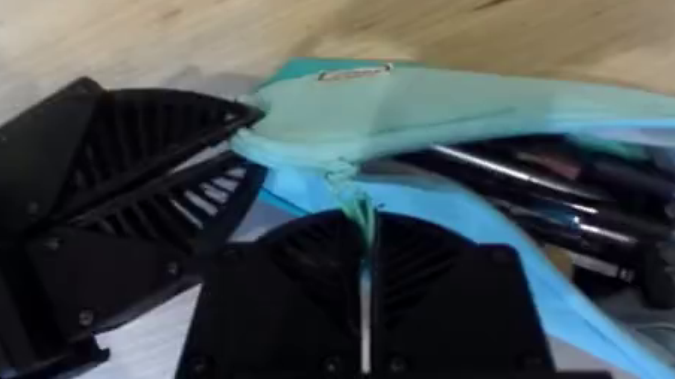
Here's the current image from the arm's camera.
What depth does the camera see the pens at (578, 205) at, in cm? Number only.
23.5
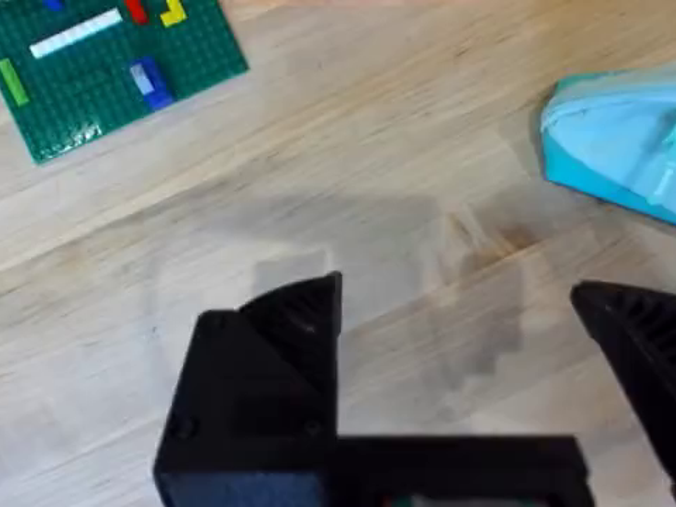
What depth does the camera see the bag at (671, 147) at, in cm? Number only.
29.5
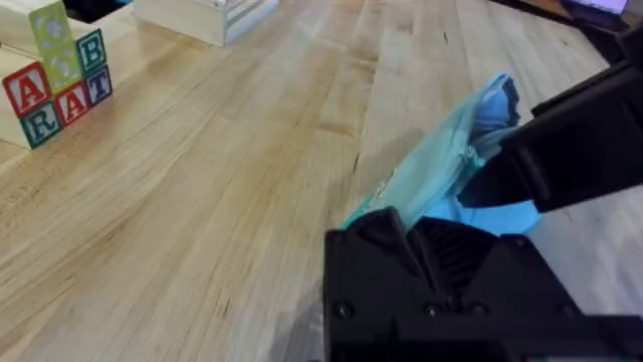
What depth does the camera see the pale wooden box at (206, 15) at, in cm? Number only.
40.8
